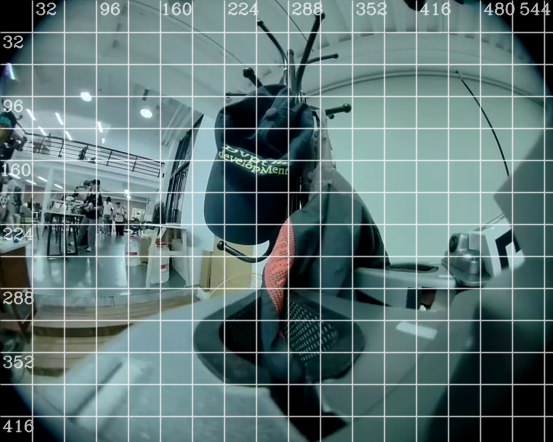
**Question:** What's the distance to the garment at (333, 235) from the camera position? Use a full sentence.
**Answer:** From the viewpoint of this photo, the garment at (333, 235) is 4.2 inches away.

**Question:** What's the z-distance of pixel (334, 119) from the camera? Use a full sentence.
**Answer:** The z-distance from the camera to pixel (334, 119) is 39.5 inches.

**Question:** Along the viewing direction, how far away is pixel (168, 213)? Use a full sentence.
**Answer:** Pixel (168, 213) sits 153.6 inches from the camera.

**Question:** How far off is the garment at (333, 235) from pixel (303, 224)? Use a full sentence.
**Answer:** The estimated distance from the garment at (333, 235) to pixel (303, 224) is 1.1 inches.

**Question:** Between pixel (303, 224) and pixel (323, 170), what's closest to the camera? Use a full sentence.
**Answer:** Depth-wise, of pixel (303, 224) and pixel (323, 170), the nearer is pixel (303, 224).

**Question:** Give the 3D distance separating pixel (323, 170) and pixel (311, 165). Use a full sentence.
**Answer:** From pixel (323, 170) to pixel (311, 165) it is 1.1 inches.

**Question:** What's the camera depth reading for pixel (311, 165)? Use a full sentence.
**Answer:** Measured from the camera, pixel (311, 165) is 7.6 inches away.

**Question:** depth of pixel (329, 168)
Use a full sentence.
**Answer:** The distance from the camera to pixel (329, 168) is 6.6 inches.

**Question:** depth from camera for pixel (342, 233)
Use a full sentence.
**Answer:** Pixel (342, 233) has a depth from the camera of 4.2 inches.

